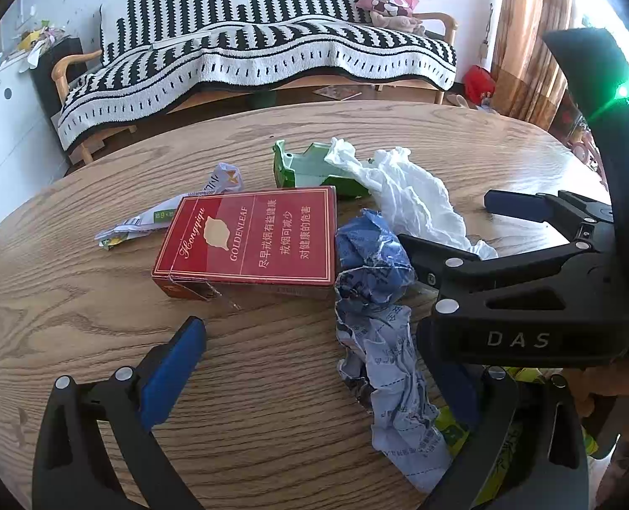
The blue wrapper at <375, 295> lies at roughly 0.094 m from the camera.
The depth of the red carton at <250, 236> is 0.115 m.
The photo places the surface at <429, 349> at a depth of 0.081 m.
The depth of the surface at <132, 321> is 0.112 m.
The distance separating the red carton at <250, 236> and the blue wrapper at <375, 295> is roughly 0.061 m.
In the comparison between the surface at <398, 93> and the surface at <146, 101>, the closer to the camera is the surface at <146, 101>.
The range from the camera to the surface at <259, 322> is 0.118 m.
The surface at <302, 117> sits 0.233 m from the camera.
